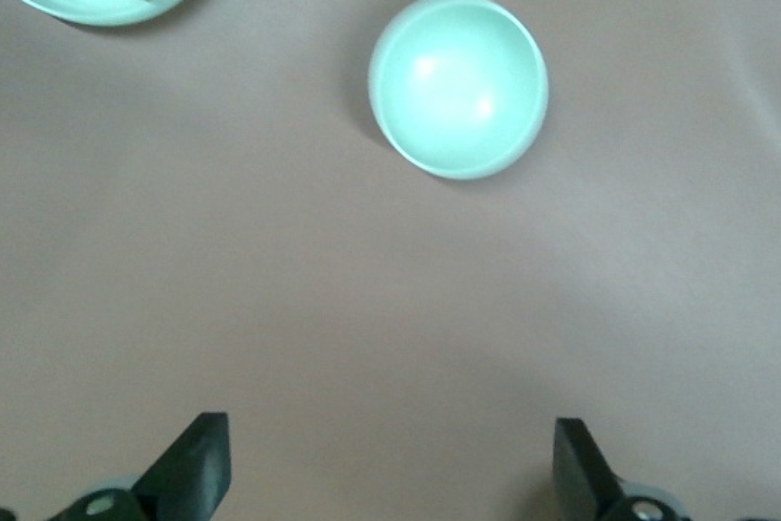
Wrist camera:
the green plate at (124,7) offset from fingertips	Left 22.8 cm; up 21.9 cm; forward 28.5 cm
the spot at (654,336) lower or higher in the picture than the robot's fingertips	Higher
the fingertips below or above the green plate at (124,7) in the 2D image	Below
